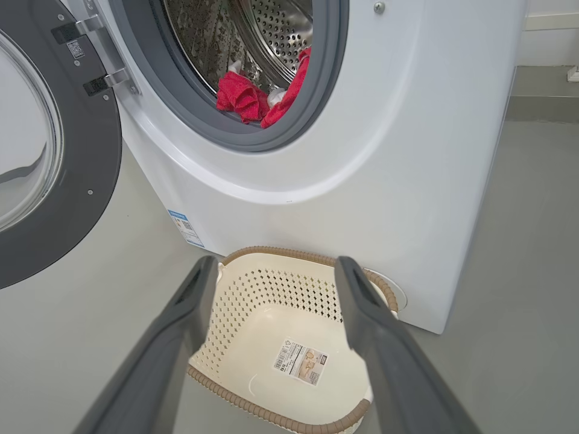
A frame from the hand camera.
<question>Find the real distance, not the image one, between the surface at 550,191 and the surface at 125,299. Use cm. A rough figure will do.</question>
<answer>95</answer>
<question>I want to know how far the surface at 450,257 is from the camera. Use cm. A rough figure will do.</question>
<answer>34</answer>
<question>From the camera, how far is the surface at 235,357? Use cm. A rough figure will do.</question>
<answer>50</answer>
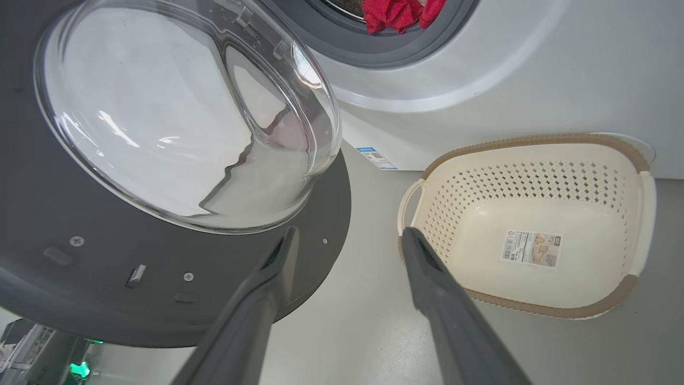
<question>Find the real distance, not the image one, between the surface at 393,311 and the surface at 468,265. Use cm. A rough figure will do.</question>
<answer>18</answer>
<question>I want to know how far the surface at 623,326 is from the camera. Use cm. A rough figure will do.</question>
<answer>30</answer>
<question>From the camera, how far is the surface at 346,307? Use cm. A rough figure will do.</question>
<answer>62</answer>
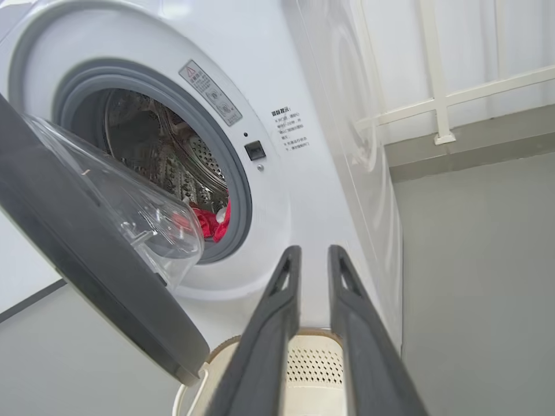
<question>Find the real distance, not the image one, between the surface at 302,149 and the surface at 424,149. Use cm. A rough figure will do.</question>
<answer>85</answer>
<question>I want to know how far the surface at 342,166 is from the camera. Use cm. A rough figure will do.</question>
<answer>33</answer>
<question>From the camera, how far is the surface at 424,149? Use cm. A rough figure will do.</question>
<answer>98</answer>
